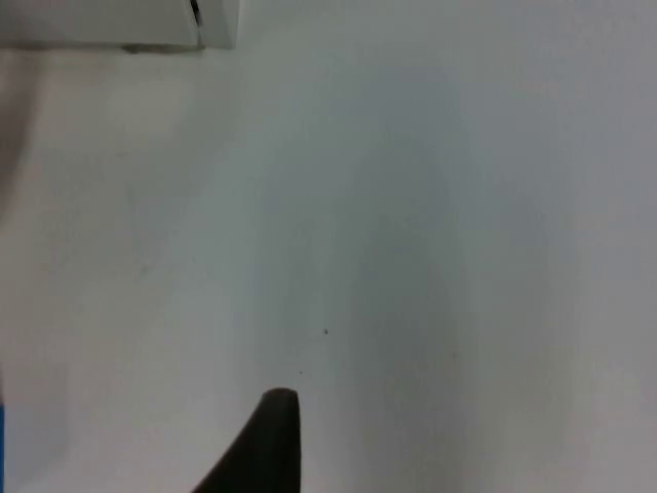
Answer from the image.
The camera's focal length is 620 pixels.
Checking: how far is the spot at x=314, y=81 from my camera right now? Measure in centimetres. Around 41.1 cm.
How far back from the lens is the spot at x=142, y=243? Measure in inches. The spot at x=142, y=243 sits about 14.9 in away.
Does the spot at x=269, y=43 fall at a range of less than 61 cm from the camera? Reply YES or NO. YES
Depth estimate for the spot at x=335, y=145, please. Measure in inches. That's 15.7 in.
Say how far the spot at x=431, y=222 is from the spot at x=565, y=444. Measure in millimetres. 146 mm or so.
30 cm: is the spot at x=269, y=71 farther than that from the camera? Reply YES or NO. YES
